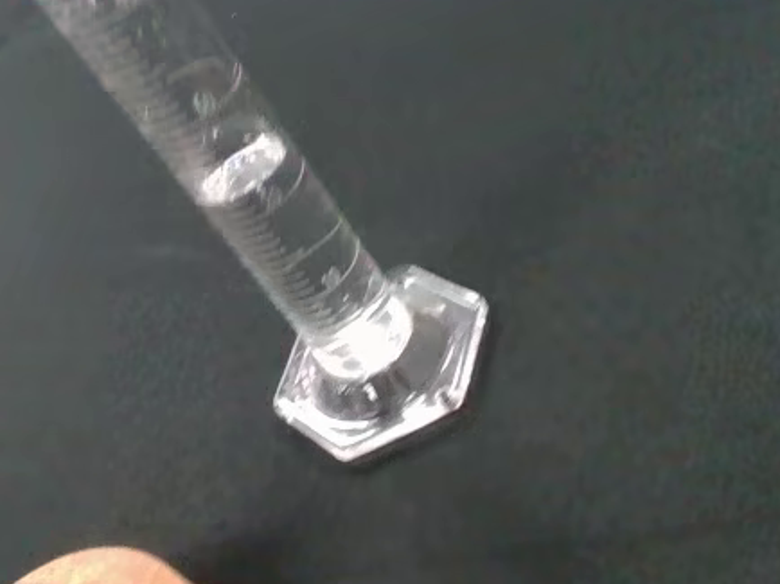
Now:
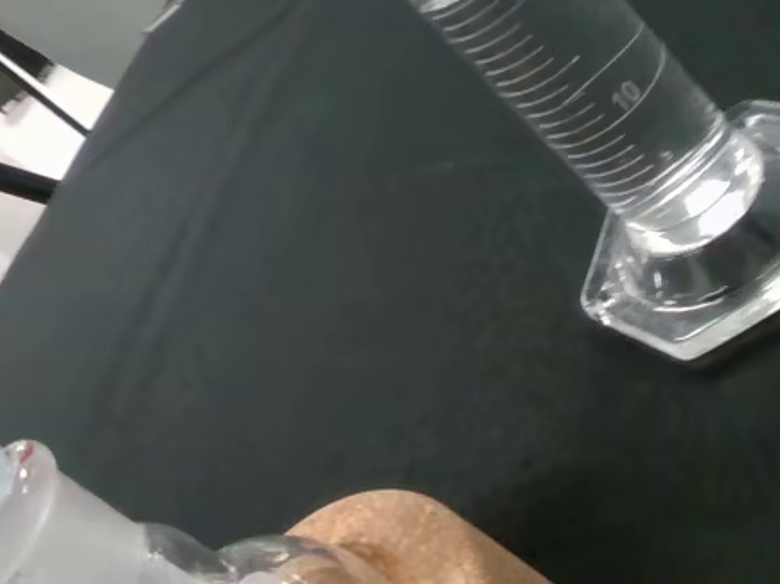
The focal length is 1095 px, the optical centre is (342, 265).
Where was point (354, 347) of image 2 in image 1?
[72, 403]
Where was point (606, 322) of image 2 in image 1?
[290, 421]
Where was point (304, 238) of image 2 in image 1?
[23, 287]
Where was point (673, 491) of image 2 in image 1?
[326, 557]
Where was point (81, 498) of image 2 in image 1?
out of view
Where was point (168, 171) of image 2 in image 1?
out of view
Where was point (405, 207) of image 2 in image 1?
[125, 281]
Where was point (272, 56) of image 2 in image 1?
out of view
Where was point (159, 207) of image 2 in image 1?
out of view
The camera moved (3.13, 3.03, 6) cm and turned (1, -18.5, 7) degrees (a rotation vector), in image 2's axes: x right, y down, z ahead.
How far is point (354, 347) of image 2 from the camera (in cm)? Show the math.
In image 1: (72, 403)
Lens distortion: small
With the camera's turn undone = (72, 403) rotated by (-1, 18.5, -7) degrees = (449, 429)
Disparity in x = 449 - 354 = 95 px
Pixels from centre = 449 - 342 = 107 px
Depth = (focal length * move right - pixels from centre * move ahead) / disparity = (1095 * 3.13 - 107 * 6) / 95 = (3427.35 - 642) / 95 = 2785.35 / 95 = 29.3 cm
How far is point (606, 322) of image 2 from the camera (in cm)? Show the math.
In image 1: (290, 421)
Lens distortion: small
With the camera's turn undone = (290, 421) rotated by (-1, 18.5, -7) degrees = (673, 430)
Disparity in y = 430 - 322 = 108 px
Pixels from centre = 430 - 265 = 165 px
Depth = (focal length * move down - pixels from centre * move ahead) / disparity = (1095 * 3.03 - 165 * 6) / 108 = (3317.85 - 990) / 108 = 2327.85 / 108 = 21.6 cm
